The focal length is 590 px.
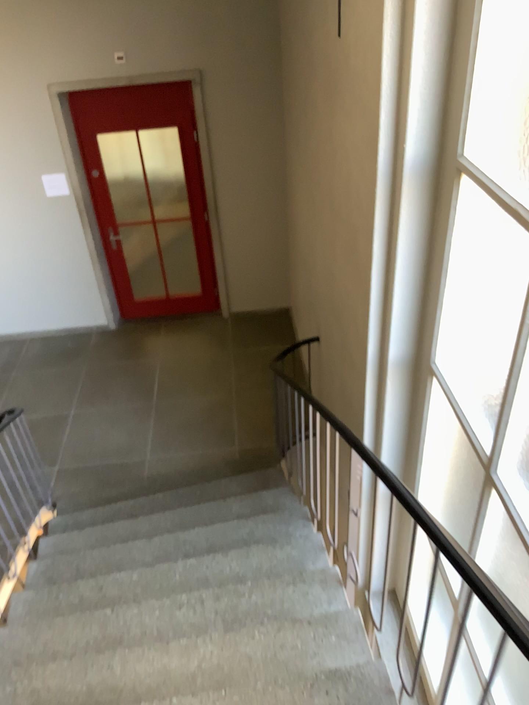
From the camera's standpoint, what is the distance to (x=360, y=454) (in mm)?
2395

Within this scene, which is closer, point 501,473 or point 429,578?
point 501,473

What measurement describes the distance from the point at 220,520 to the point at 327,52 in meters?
2.67

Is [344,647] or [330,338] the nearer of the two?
[344,647]

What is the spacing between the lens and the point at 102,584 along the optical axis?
118 inches

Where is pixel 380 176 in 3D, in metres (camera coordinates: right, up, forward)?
(0.46, 0.67, 2.35)

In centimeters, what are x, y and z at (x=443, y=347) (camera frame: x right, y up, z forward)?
(75, -1, 247)

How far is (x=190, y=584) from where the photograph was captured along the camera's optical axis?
9.45 ft

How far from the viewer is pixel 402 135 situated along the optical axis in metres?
2.11

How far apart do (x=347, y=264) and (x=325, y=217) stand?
98 cm

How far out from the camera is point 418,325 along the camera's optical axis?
2.53m

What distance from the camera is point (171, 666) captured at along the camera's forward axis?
231cm

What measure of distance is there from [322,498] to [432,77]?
216 cm

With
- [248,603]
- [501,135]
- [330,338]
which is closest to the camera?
[501,135]

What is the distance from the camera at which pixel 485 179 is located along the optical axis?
1877mm

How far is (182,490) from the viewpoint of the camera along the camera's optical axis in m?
4.13

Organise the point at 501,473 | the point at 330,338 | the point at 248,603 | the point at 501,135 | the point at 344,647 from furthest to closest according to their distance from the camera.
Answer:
the point at 330,338
the point at 248,603
the point at 344,647
the point at 501,135
the point at 501,473

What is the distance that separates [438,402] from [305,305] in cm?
224

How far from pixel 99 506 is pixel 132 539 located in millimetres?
655

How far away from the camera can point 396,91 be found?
207cm

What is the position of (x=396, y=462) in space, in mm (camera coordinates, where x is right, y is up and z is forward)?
(699, -617, 3096)

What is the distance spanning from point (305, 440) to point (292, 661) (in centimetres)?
128
